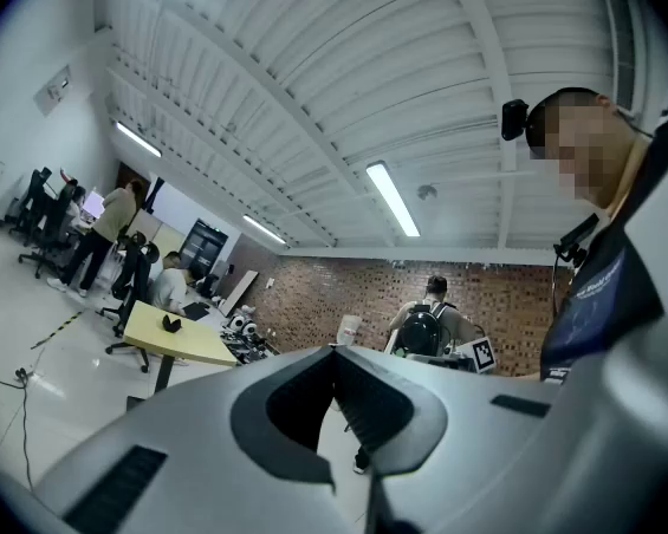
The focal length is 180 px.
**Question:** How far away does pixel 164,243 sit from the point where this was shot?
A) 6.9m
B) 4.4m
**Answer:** B

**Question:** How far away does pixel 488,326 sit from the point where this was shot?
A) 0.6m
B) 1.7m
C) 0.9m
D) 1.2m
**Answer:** B

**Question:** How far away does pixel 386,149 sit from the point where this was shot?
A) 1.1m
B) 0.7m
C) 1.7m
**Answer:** C

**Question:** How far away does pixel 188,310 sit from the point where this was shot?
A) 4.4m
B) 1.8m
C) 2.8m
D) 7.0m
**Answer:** B

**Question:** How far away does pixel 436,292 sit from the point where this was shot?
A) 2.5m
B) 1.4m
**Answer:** B

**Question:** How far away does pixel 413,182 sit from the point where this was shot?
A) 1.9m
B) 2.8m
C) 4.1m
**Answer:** A

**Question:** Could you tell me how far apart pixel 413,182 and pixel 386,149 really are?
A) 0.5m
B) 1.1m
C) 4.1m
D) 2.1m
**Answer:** A

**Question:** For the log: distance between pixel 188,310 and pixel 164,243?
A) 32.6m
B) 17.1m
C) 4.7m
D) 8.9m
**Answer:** C

